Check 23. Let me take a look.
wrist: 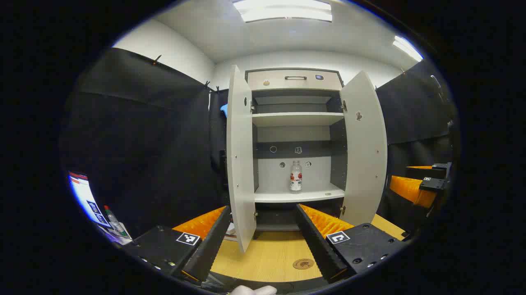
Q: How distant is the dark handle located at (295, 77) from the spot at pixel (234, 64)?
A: I'd say 1.629m.
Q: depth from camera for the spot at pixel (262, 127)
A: Roughly 0.899m from the viewpoint.
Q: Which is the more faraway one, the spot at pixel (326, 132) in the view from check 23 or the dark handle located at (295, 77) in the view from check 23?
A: The more distant is the spot at pixel (326, 132) in the view from check 23.
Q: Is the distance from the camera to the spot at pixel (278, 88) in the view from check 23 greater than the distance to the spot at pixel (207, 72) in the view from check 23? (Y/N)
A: N
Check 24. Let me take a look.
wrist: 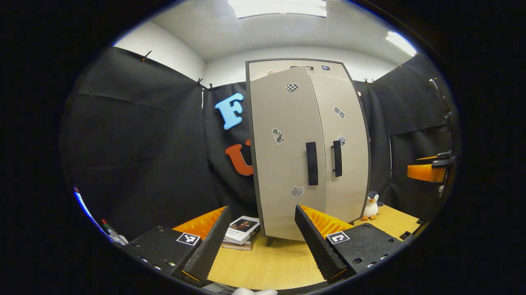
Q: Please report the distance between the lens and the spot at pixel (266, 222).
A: It's roughly 0.473m from the lens.
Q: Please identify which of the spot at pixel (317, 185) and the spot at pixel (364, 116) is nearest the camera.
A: I'd say the spot at pixel (317, 185).
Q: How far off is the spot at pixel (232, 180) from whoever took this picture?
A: Somewhere near 1.054m.
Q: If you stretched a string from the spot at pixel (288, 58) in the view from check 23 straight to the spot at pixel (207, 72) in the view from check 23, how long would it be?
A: About 1.204m, straight-line.
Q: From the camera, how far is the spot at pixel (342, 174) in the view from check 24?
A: 0.331m or so.
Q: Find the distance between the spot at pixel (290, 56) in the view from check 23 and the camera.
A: Looks like 1.500m.
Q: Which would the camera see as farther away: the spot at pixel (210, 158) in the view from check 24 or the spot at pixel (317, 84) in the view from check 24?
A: The more distant is the spot at pixel (210, 158) in the view from check 24.
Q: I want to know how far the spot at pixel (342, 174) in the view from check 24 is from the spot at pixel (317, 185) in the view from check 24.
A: 0.081m
